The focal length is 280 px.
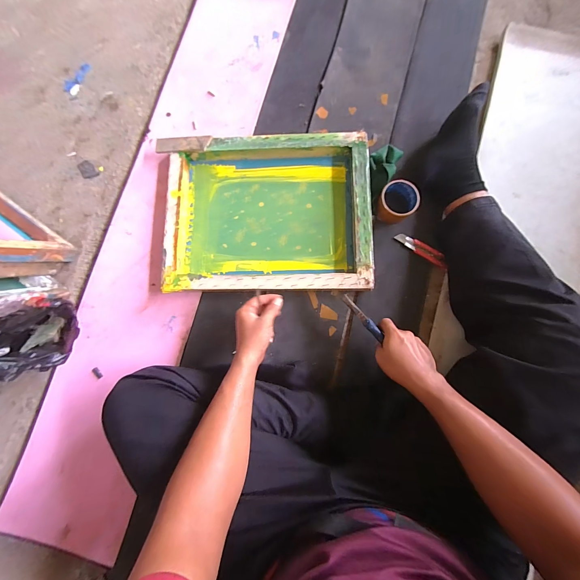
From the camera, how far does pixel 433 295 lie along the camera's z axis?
61.6 centimetres

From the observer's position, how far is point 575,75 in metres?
0.664

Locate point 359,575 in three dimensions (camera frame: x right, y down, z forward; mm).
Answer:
(73, 298, 288)

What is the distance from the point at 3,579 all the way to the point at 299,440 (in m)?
0.561

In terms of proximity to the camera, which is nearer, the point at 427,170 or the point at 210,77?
the point at 427,170

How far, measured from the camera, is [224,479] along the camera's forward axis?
0.371 meters

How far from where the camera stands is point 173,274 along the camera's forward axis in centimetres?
61.4

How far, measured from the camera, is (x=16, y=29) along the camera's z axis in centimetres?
78.4

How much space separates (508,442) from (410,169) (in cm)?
53.7

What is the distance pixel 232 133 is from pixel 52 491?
885mm

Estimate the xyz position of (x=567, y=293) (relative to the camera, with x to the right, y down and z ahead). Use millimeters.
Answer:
(451, 5, 449)

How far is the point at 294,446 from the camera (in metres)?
0.489

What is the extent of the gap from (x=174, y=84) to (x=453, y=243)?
2.605ft

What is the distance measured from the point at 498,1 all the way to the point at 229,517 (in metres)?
1.275

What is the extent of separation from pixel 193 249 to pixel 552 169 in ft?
2.753

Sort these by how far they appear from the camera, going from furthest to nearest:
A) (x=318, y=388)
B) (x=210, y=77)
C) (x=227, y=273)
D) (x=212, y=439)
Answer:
(x=210, y=77)
(x=227, y=273)
(x=318, y=388)
(x=212, y=439)

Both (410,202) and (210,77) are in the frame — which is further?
(210,77)

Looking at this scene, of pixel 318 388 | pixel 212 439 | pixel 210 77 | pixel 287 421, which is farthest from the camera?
pixel 210 77

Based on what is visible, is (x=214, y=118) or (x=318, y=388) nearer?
(x=318, y=388)

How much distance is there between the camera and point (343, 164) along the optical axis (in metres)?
0.663

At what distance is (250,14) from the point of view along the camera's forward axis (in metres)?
0.744

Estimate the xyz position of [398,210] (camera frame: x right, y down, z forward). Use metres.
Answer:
(0.240, -0.177, 0.611)

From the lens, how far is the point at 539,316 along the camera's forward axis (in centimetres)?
43.2
